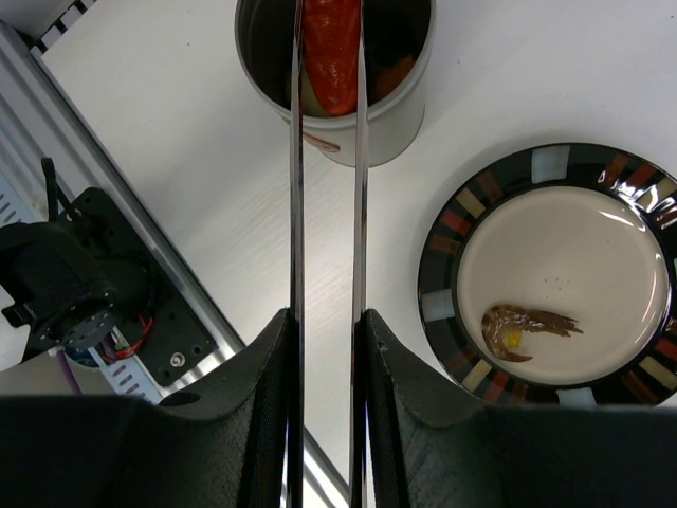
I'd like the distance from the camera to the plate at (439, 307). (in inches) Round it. 13
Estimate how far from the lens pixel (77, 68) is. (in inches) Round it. 16
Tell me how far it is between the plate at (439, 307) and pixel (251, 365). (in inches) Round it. 10
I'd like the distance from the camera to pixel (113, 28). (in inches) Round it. 15
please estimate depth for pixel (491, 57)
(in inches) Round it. 13
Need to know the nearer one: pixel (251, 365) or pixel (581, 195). pixel (251, 365)
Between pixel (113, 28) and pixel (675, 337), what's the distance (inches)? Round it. 22
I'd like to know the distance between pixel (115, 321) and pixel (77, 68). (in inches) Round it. 10
